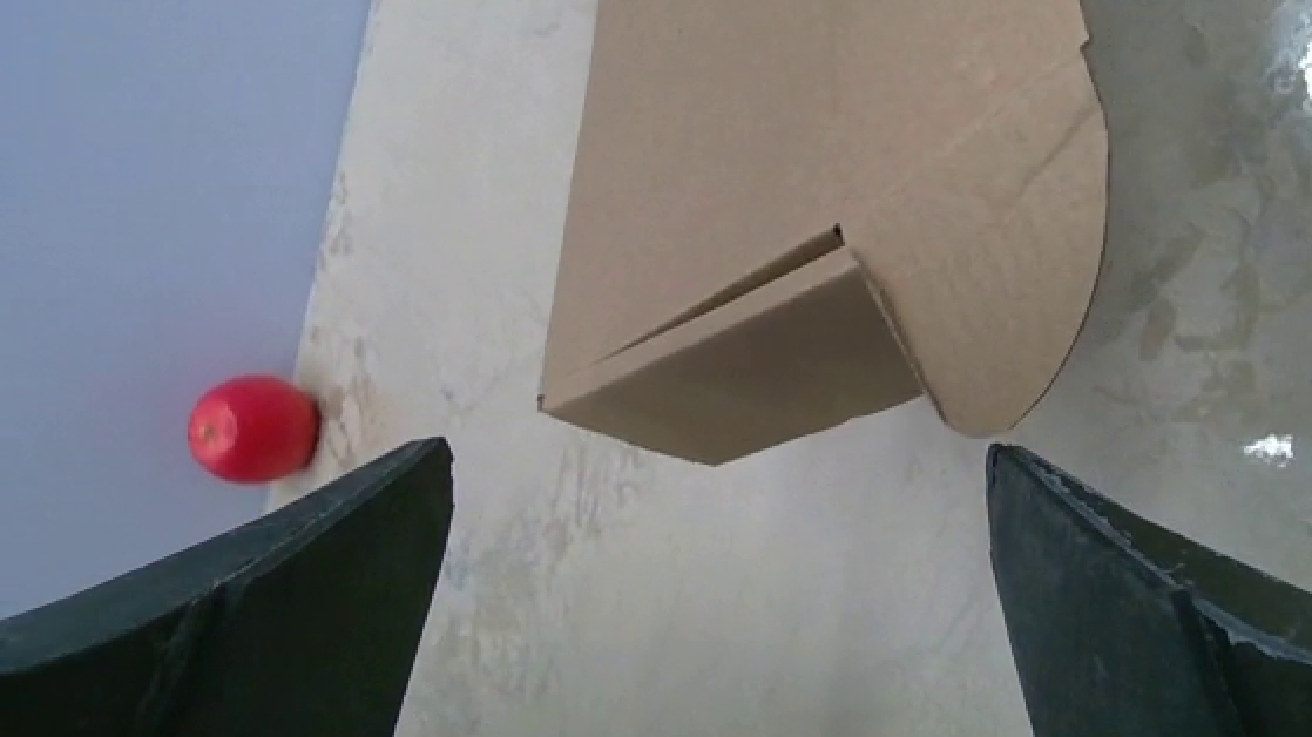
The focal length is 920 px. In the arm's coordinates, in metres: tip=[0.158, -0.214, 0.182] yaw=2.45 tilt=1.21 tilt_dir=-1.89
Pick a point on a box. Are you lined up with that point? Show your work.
Box: pixel (836, 203)
Spot straight below the gripper: (1136, 480)
Error right in the image ≈ 0.017 m, ignoring height (the point only appears left of the landing spot because of the viewpoint)
Error up in the image ≈ 0.042 m
Image right, in the arm's axes = (cos(yaw), sin(yaw)) = (cos(2.45), sin(2.45)) = (-0.770, 0.638)
Image up, in the arm's axes = (-sin(yaw), cos(yaw)) = (-0.638, -0.770)
Move = error right · image right + error up · image up = 0.017 · (-0.770, 0.638) + 0.042 · (-0.638, -0.770) = (-0.040, -0.021) m
New position = tip + move = (0.158, -0.214) + (-0.040, -0.021) = (0.118, -0.235) m
Length of the move = √((-0.040)² + (-0.021)²) = 0.045 m
Lined up (within 0.02 m)? 0.045 ≥ 0.02, so no
